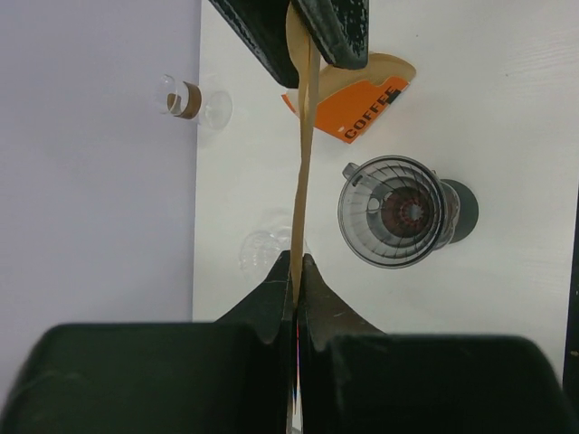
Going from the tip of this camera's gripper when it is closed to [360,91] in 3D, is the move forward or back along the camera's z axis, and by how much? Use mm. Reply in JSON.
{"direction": "forward", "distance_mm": 335}

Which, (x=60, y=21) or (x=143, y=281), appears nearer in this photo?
(x=60, y=21)

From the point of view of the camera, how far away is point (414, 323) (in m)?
0.523

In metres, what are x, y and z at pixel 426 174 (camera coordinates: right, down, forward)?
(0.116, -0.038, 0.309)

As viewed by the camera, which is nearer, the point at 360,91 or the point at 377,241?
the point at 377,241

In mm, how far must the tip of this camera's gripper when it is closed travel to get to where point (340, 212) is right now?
216

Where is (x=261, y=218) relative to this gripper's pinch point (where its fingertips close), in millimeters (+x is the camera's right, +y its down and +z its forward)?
(-65, -18, 555)

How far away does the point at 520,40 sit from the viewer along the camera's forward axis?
1.437ft

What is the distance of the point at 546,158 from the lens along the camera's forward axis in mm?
424

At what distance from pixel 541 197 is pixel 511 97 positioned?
132mm

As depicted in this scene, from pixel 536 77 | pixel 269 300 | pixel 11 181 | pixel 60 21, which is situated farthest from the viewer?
pixel 60 21

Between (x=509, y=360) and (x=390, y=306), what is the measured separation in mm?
545

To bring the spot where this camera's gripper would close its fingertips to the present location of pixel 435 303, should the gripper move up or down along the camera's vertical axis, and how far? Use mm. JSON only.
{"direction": "down", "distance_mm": 104}

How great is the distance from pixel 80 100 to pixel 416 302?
26.40 inches

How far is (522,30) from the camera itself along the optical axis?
0.436 meters

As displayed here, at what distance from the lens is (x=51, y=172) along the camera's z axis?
605 millimetres

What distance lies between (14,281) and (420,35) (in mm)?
746

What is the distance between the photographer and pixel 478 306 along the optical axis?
1.548 feet

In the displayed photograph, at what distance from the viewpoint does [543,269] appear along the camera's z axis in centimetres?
42.8

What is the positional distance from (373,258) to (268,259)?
1.224ft

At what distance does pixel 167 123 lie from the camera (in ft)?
2.530

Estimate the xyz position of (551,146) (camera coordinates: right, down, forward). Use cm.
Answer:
(31.0, -8.6, 42.1)

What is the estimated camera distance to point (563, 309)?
1.370 ft

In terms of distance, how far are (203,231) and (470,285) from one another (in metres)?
0.565

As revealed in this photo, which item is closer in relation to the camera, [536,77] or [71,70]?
[536,77]

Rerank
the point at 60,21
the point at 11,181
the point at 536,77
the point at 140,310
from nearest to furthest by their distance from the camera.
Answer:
the point at 536,77 < the point at 11,181 < the point at 60,21 < the point at 140,310

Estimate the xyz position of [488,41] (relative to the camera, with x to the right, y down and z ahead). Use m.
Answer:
(0.255, -0.232, 0.459)
